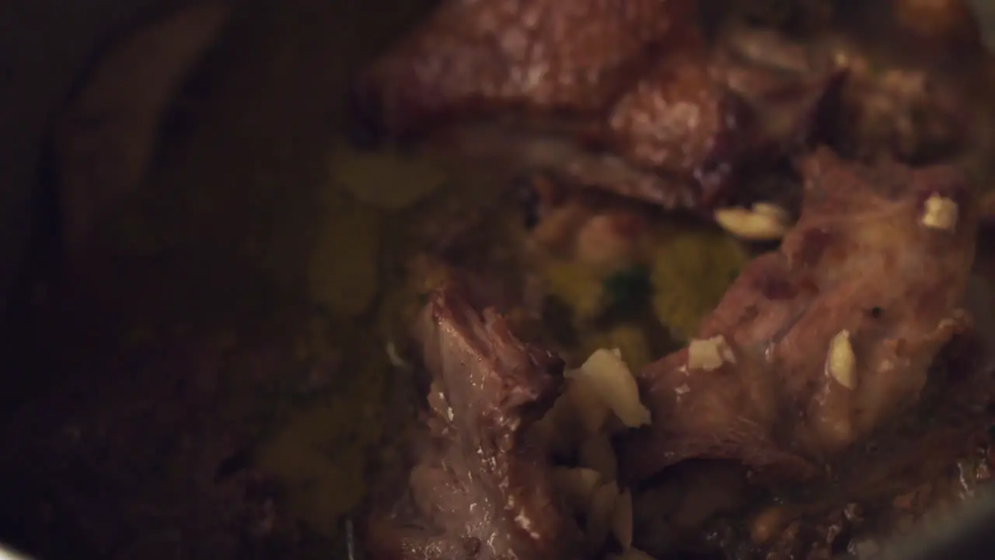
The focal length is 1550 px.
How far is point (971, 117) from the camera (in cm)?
30.6
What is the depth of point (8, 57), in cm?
27.0
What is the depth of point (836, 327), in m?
0.258
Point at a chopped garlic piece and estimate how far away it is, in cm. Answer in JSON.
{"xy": [611, 388], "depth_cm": 25.4}
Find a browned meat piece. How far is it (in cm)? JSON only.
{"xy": [819, 325], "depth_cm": 25.9}
